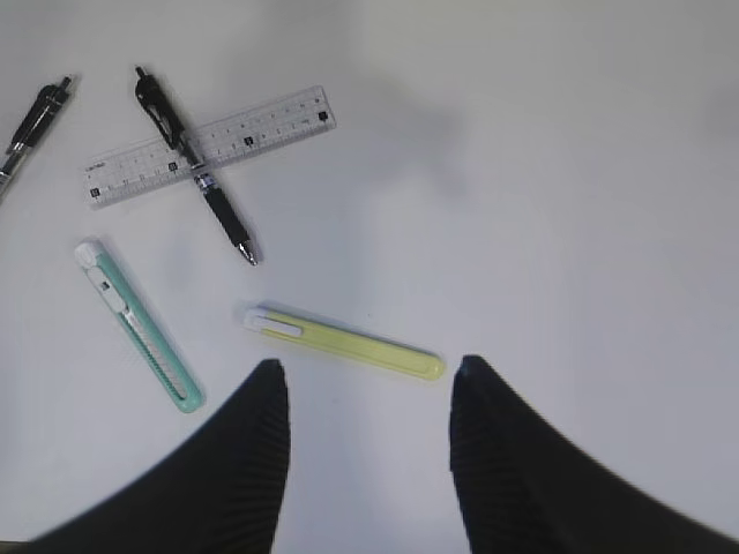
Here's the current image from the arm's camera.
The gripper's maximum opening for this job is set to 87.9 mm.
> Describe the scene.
A white surface holds a clear ruler with a black pen lying across it, and another black pen is partly in view at the left edge. Below them are a teal cutter and a yellow cutter. Two dark gripper fingers reach in from the bottom, and the right side of the surface is empty.
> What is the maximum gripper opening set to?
87.9 mm
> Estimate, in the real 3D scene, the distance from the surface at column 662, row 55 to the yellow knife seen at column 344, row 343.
26.3 centimetres
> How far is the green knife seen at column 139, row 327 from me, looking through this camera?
36.4 centimetres
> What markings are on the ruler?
The clear ruler has fine dark graduation lines and small dark squares along it.
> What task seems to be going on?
The open gripper seems to be getting ready to pick up or sort stationery on the white surface.
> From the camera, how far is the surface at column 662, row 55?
34.9 centimetres
